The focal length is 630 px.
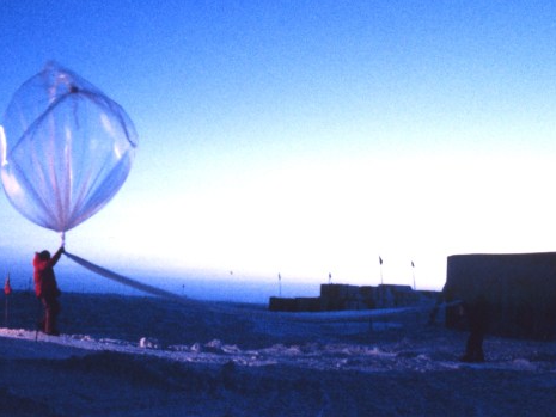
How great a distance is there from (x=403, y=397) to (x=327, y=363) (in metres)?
3.47

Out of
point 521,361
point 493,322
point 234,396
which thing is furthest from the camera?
point 493,322

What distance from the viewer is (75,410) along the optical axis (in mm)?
6836

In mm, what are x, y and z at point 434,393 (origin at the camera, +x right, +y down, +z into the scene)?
(2247, 2656, 8977)

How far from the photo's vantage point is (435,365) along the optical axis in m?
12.3

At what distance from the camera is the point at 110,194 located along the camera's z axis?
26.0ft

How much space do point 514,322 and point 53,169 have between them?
16.8 metres

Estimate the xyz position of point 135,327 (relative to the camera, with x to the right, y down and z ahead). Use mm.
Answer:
(-4670, 3941, 21381)

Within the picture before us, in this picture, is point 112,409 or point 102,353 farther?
point 102,353

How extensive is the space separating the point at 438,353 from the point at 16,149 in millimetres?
11091

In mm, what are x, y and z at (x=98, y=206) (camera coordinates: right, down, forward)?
(-2163, -32, 7836)

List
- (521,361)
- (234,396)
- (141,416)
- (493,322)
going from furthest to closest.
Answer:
(493,322), (521,361), (234,396), (141,416)

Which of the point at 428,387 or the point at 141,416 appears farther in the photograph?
the point at 428,387

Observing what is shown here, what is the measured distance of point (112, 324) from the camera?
22.2 metres

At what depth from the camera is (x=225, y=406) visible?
749 cm

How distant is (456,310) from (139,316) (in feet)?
40.0

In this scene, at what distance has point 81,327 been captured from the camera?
67.0 feet

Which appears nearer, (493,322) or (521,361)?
(521,361)

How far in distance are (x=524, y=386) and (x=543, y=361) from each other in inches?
185

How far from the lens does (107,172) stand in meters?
7.73

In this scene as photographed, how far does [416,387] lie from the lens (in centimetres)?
944

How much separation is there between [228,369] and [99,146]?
362cm

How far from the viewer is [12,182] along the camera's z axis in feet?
24.8
